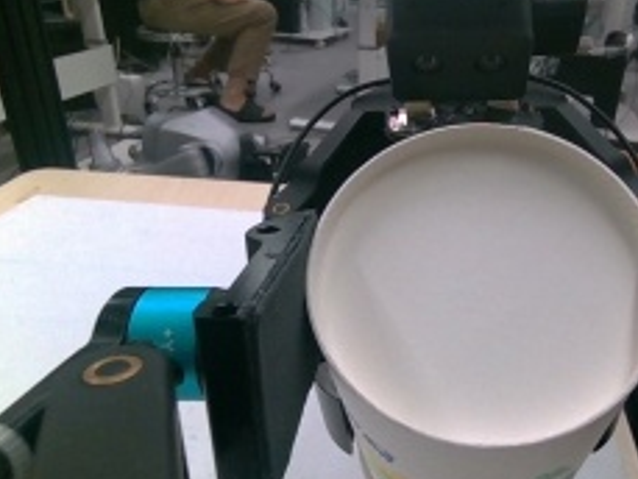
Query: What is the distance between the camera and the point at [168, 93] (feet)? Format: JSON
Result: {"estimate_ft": 9.6}
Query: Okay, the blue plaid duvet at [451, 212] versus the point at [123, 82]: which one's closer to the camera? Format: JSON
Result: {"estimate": null}
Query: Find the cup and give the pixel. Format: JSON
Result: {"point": [483, 293]}
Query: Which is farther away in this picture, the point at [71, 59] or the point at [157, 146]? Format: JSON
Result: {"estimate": "point at [71, 59]"}
